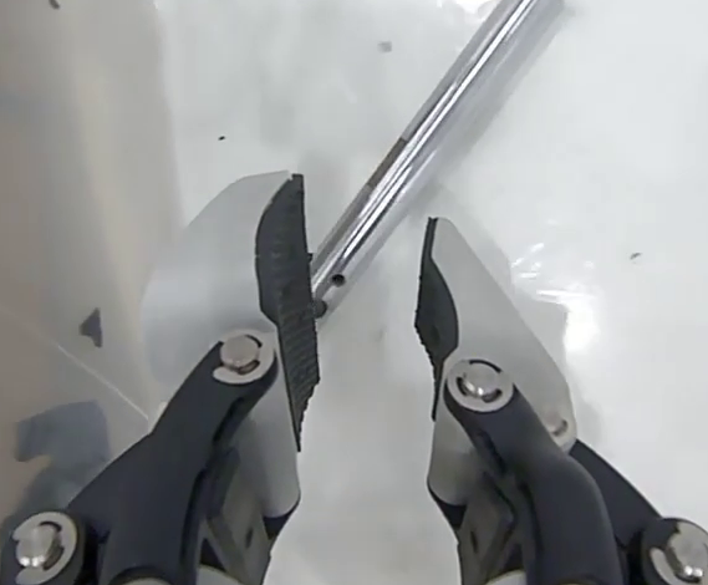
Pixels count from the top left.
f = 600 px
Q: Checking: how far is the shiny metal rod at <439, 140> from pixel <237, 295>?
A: 0.080 m.
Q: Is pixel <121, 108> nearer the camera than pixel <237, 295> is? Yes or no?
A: No.
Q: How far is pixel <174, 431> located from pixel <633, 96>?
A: 0.135 m.
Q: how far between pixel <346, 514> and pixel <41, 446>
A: 0.089 m.
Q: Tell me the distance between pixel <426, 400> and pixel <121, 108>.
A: 0.120 m.
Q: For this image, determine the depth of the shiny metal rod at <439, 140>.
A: 0.157 m.
